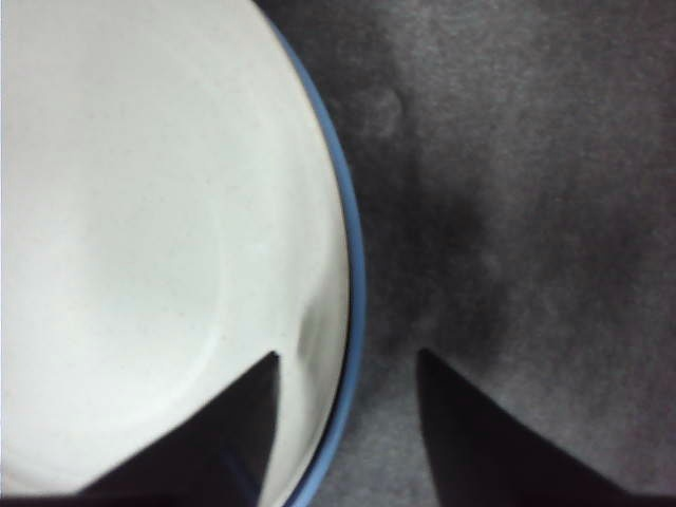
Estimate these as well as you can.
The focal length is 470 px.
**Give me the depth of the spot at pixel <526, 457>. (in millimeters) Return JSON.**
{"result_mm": 74}

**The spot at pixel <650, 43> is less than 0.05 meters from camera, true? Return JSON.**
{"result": false}

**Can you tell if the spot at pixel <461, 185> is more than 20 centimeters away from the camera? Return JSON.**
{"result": false}

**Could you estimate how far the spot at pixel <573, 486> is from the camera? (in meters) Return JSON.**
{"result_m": 0.067}

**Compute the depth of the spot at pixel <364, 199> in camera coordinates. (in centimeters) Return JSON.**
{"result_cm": 13.7}

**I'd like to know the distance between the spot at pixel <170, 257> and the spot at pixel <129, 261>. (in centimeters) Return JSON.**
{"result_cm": 1.5}

